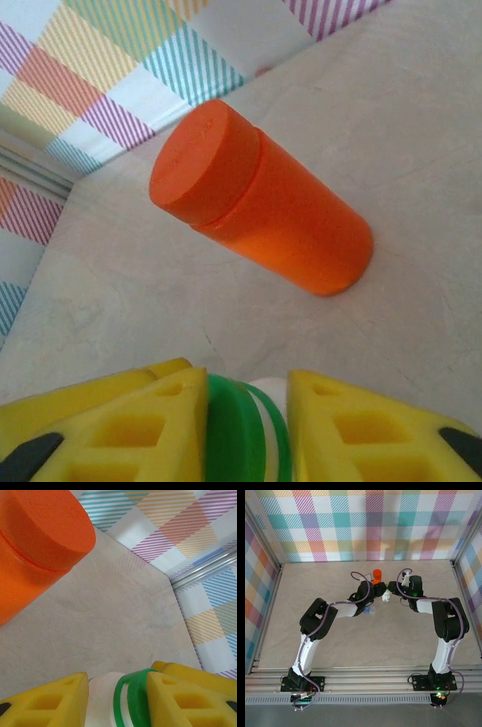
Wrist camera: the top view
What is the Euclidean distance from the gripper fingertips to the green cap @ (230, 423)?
10 mm
